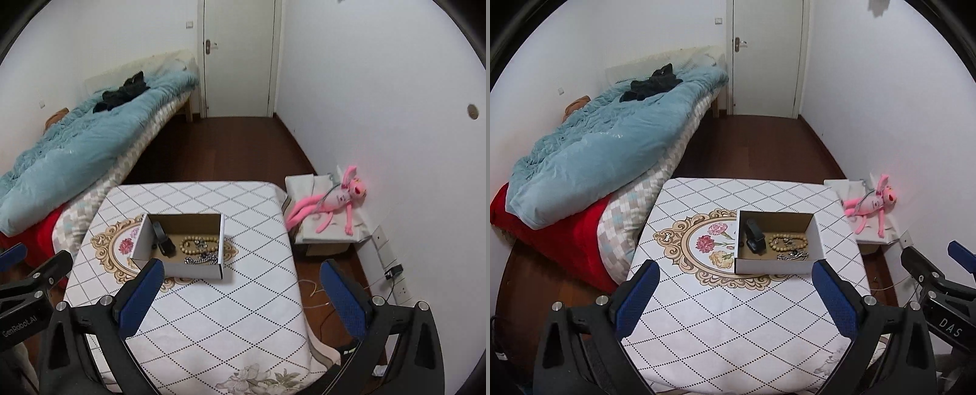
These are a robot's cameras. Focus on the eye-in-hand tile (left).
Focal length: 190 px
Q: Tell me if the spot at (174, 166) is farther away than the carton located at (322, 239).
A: Yes.
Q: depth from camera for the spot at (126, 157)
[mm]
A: 704
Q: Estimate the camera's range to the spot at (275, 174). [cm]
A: 136.5
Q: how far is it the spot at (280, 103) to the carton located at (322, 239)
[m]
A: 1.803
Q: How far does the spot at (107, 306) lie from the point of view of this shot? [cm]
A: 5.7
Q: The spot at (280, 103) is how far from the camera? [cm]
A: 192.1
